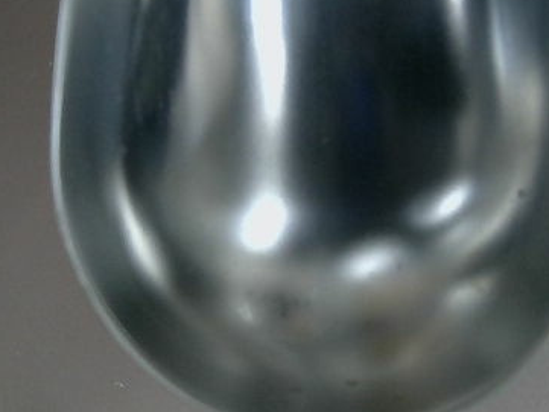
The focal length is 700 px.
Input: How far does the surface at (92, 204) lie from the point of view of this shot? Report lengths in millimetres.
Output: 152mm from the camera.
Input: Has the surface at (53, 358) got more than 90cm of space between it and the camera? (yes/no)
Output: No.
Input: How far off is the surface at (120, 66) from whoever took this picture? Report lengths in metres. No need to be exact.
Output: 0.16m or so.
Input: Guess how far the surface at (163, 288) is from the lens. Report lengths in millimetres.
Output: Depth: 142mm.
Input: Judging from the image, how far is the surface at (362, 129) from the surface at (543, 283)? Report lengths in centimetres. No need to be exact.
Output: Close to 5cm.
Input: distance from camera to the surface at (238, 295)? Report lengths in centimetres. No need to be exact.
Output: I'd estimate 14cm.
